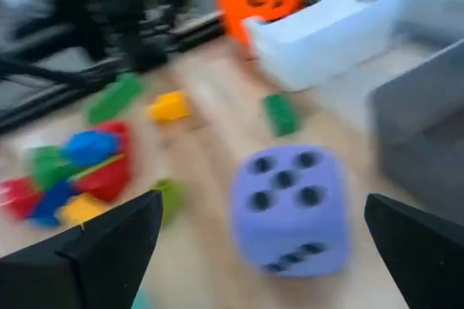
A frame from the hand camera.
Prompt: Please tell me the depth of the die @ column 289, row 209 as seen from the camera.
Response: about 185 mm

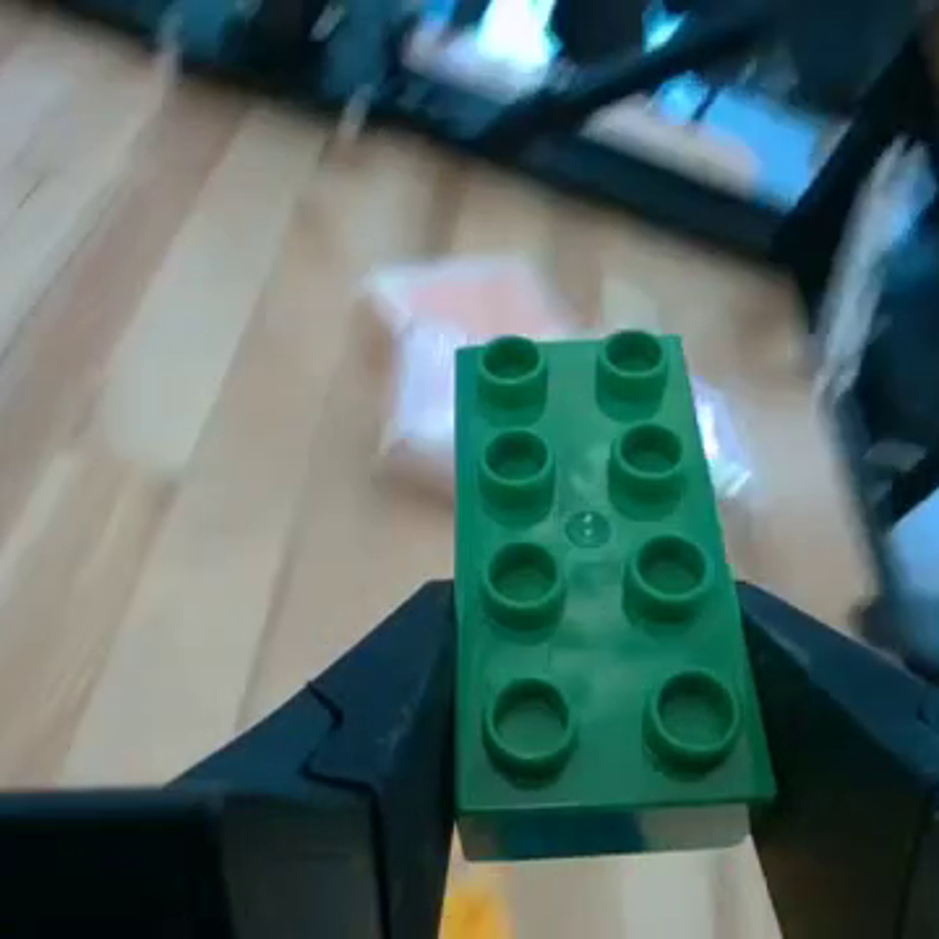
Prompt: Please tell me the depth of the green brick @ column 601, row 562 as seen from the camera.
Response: about 97 mm

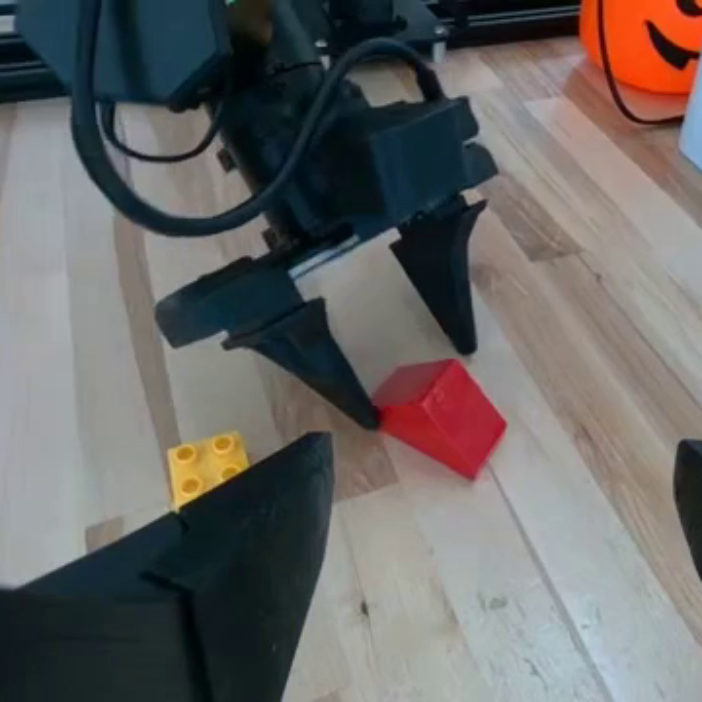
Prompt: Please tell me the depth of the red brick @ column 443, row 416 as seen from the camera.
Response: about 283 mm

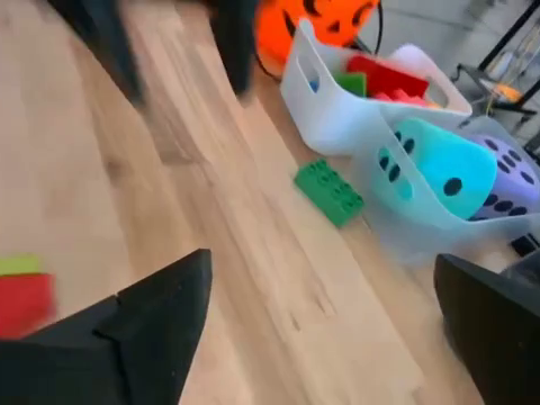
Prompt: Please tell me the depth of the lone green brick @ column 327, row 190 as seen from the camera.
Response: about 333 mm

